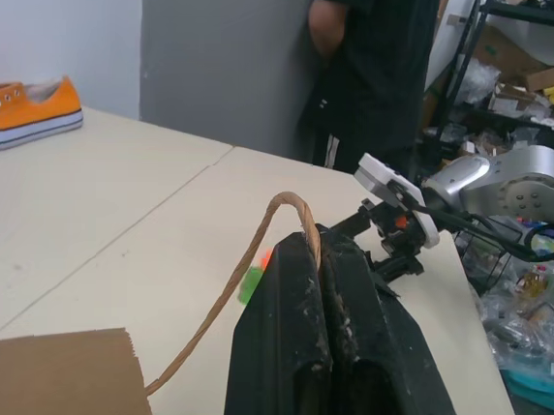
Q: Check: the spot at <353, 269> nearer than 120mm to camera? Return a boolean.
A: true
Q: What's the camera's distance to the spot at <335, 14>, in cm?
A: about 88.4cm
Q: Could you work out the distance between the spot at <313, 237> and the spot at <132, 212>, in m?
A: about 0.414m
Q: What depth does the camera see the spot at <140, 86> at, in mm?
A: about 1032mm
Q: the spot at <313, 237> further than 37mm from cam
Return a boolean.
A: true
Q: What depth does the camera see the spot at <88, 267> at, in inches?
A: about 14.1in
